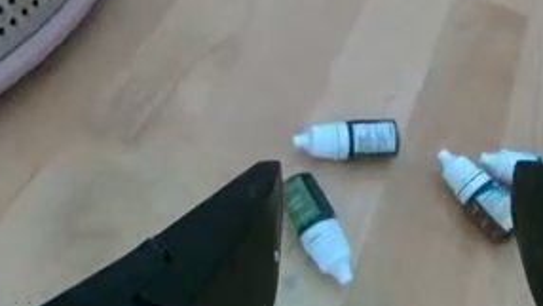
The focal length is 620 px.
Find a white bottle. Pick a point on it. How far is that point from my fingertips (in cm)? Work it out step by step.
Where the fingertips would meet: at (396, 182), depth: about 11.0 cm
White bottle: at (340, 141), depth: about 28.0 cm
Ahead = object depth - fingertip depth = 28.0 - 11.0 = 17.0 cm
Right of the fingertips: about -0.9 cm
Down from the fingertips: about 1.1 cm
Total distance = sqrt(ahead^2 + right^2 + down^2) = sqrt(17.0^2 + (-0.9)^2 + 1.1^2) = 17.1 cm
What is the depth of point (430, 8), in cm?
36.9
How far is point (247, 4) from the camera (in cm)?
34.5
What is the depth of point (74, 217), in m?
0.254
